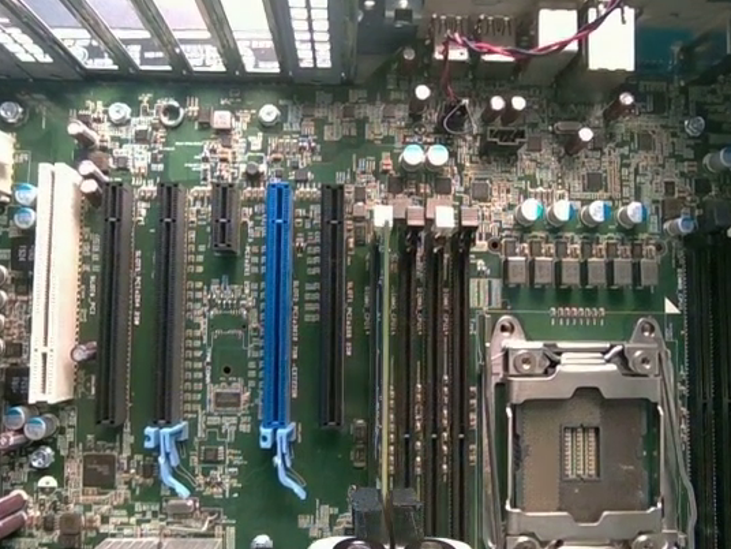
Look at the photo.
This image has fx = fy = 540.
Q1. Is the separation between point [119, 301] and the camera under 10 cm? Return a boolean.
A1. false

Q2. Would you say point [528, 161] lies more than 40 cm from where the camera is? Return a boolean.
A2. false

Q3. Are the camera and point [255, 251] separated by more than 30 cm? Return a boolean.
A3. false

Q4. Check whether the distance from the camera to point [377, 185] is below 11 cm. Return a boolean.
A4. false

